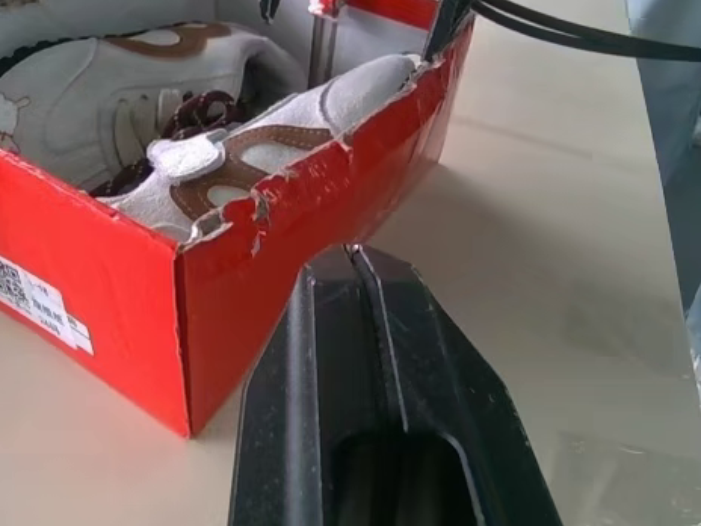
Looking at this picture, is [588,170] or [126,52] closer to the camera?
[126,52]

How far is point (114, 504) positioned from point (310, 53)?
225mm

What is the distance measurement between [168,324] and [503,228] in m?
0.175

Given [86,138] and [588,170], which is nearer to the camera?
[86,138]

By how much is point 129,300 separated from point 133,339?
16mm

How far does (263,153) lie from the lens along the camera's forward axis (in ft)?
0.654

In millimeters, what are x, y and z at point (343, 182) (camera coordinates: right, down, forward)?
(-2, -26, 195)

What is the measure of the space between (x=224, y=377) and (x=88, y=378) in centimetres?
4.9

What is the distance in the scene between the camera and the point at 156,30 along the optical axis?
252mm

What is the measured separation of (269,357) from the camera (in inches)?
2.92

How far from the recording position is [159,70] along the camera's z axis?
0.778 feet

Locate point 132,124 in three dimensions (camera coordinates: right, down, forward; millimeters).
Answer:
(-86, -55, 229)

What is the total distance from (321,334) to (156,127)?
0.193 metres

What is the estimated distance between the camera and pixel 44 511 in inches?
6.35

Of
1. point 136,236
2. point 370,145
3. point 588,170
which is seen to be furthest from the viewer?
point 588,170

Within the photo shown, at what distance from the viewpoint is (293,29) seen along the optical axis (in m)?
0.298

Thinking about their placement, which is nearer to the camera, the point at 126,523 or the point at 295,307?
the point at 295,307

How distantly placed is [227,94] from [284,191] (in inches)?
4.08

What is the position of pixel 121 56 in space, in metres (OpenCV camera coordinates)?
(-0.092, -0.084, 0.232)

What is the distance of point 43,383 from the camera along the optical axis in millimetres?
189

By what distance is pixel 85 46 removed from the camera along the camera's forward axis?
0.749 feet

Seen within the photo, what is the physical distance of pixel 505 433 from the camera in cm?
6.3

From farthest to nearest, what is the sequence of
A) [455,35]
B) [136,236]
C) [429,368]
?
[455,35] → [136,236] → [429,368]
